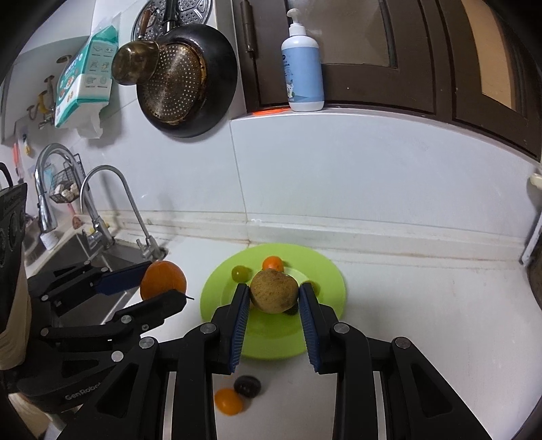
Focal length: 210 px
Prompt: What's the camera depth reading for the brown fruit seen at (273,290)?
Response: Roughly 11.1 centimeters.

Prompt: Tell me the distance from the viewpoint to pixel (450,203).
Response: Roughly 27.6 centimeters.

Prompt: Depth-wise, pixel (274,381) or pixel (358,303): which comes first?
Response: Pixel (274,381).

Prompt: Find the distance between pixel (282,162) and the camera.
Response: Roughly 33.6 centimeters.

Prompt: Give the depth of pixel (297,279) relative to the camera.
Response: Roughly 33.2 centimeters.

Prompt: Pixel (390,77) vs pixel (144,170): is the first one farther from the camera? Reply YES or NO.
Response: NO.

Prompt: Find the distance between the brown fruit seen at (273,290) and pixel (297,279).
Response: Roughly 22.9 centimeters.

